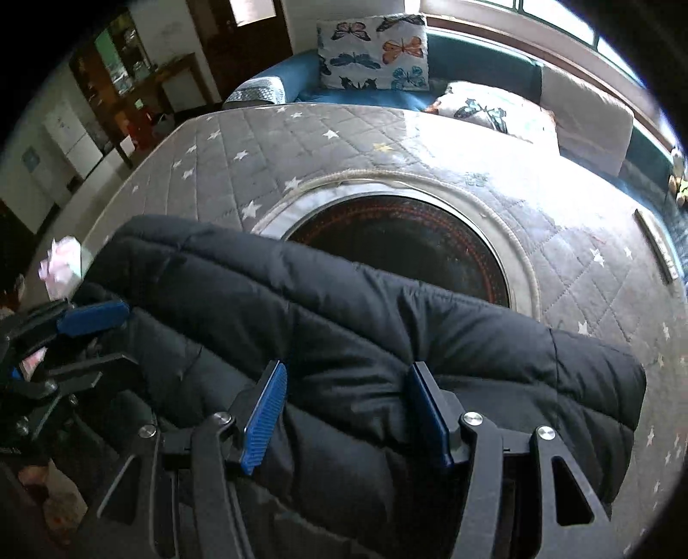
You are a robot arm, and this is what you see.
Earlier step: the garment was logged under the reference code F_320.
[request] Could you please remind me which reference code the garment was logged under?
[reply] The garment was logged under the reference code F_320.
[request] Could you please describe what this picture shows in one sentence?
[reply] A gripper with blue-padded fingers is at a dark quilted, padded item on a table with a grey star-patterned cover, with a blue sofa and butterfly-print cushions in the background.
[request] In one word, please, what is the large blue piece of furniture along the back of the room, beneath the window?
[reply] Sofa
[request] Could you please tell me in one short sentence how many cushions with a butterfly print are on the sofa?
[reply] There are two butterfly-print cushions on the sofa.
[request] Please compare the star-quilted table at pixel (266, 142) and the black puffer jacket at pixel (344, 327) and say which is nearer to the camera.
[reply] black puffer jacket
